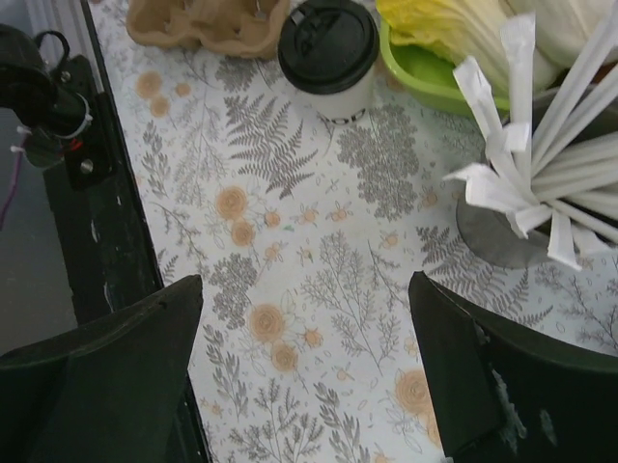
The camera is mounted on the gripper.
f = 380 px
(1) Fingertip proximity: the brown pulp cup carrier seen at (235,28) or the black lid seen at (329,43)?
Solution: black lid
